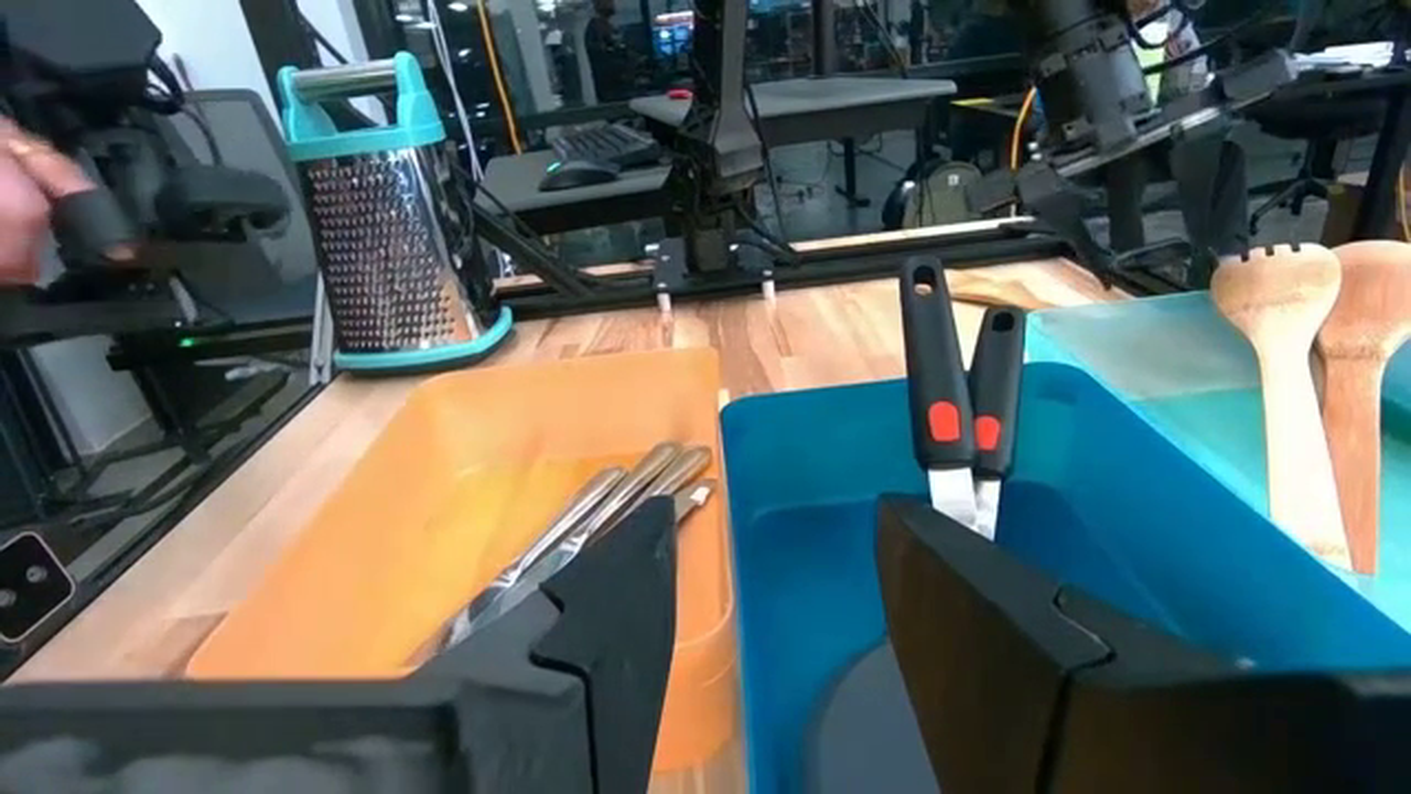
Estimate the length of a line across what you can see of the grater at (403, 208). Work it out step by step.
True size ≈ 13.0 cm
Opposite edges: (314, 228), (465, 196)
Apparent size = √((465 - 314)² + (228 - 196)²) = 154 px
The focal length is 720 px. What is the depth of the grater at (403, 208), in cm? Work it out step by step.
Distance from the camera = focal length × true size / apparent size = 720 × 13.0 / 154 = 60.8 cm
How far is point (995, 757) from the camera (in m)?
0.072
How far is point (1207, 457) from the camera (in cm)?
39.6
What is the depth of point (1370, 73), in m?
2.387
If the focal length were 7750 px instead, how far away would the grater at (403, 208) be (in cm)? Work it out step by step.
Distance from the camera = focal length × true size / apparent size = 7750 × 13.0 / 154 = 654.2 cm
